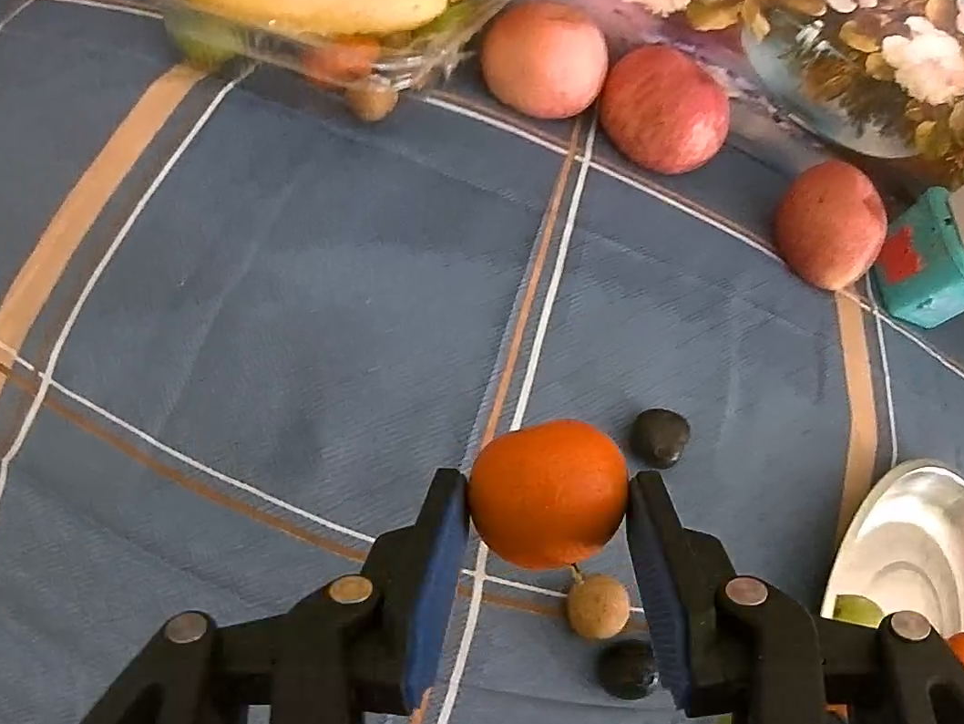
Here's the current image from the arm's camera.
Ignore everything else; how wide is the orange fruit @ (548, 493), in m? 0.033 m
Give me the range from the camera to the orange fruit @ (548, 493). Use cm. 10.8 cm
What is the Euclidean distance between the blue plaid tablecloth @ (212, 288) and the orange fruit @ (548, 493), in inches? 6.9 in
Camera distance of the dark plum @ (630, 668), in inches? 7.3 in
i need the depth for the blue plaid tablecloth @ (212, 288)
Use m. 0.205 m
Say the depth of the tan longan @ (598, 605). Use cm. 19.1 cm
